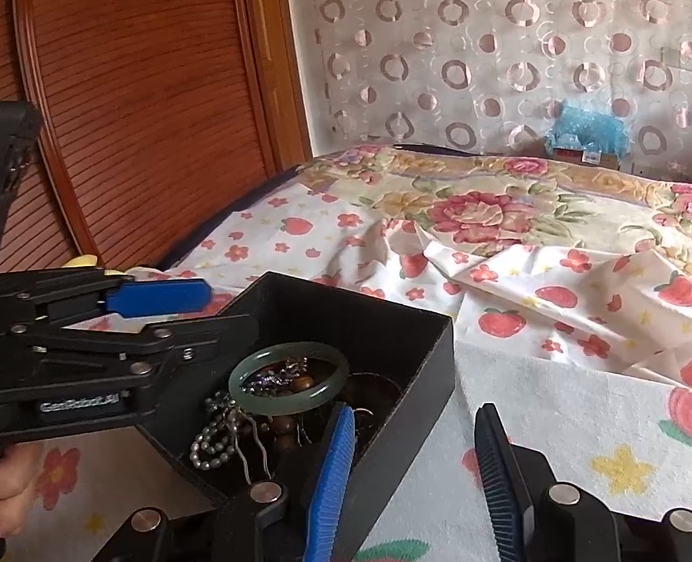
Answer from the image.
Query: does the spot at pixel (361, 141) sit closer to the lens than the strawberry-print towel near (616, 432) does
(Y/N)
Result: N
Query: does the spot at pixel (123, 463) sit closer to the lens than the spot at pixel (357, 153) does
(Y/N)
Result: Y
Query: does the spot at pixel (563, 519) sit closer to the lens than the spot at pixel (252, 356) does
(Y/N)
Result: Y
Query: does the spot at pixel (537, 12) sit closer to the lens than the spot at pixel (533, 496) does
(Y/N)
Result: N
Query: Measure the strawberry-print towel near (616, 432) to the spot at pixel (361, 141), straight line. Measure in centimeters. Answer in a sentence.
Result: From the strawberry-print towel near (616, 432) to the spot at pixel (361, 141) it is 219.7 centimeters.
